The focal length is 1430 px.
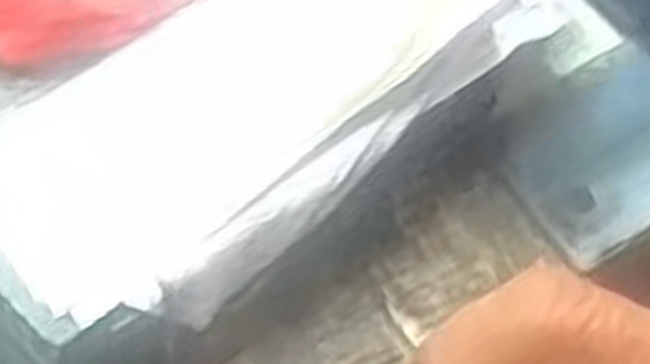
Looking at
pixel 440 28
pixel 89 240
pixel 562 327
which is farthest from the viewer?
pixel 440 28

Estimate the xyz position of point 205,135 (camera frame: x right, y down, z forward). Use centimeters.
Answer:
(-2.8, -1.1, 33.9)

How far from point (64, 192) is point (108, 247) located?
0.062 feet

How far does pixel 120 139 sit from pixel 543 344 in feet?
0.463

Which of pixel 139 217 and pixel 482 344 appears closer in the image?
pixel 482 344

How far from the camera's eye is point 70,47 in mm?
400

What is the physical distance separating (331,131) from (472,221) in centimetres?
6.8

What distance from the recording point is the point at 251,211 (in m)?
0.330

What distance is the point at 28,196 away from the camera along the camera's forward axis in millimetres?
329

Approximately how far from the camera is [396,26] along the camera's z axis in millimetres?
355

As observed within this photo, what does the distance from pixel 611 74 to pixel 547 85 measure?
19mm

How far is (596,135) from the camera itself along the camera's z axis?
1.319 feet

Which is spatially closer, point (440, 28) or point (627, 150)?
point (440, 28)

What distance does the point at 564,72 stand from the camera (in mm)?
413

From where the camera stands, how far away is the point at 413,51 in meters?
0.351

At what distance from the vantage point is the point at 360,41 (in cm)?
35.3

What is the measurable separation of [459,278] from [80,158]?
0.348ft

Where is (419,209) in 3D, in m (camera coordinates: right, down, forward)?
(0.026, 0.007, 0.390)

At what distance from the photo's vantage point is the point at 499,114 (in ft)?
1.327

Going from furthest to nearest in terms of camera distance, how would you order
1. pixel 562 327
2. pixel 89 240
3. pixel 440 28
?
pixel 440 28
pixel 89 240
pixel 562 327

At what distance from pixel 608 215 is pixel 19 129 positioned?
0.519 ft

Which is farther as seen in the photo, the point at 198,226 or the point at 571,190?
the point at 571,190

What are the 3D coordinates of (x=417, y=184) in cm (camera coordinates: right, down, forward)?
(2.5, 0.1, 39.3)
